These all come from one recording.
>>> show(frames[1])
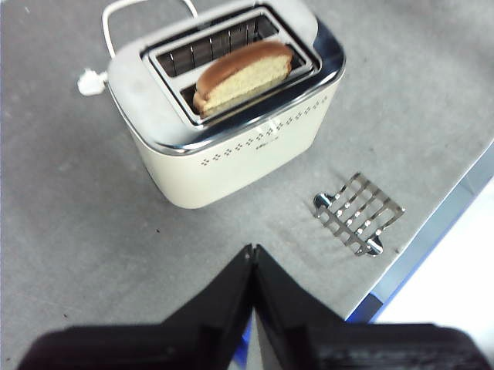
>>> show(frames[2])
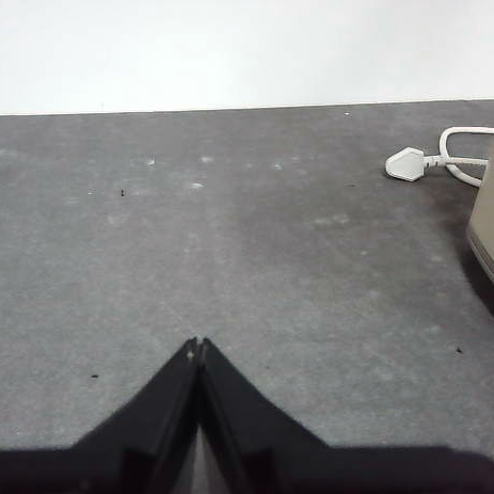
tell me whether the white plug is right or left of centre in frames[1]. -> left
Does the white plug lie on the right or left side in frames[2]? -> right
